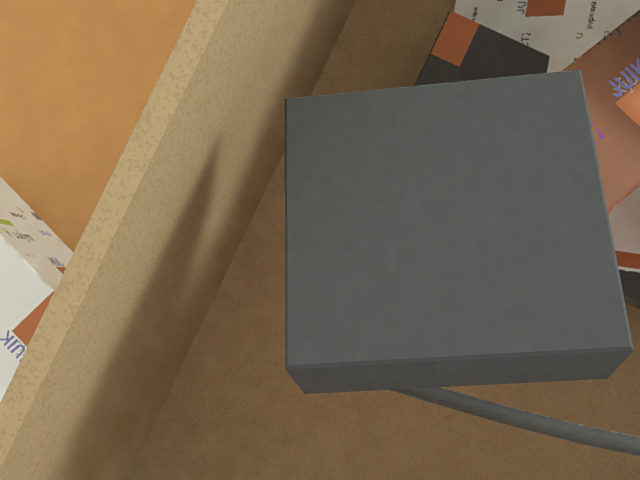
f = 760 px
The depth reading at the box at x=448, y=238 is 7.5 in.
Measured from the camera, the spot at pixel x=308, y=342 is 7.3 in away.
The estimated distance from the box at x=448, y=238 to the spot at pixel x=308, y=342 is 1.7 in.
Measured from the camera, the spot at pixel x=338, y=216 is 7.8 in away.
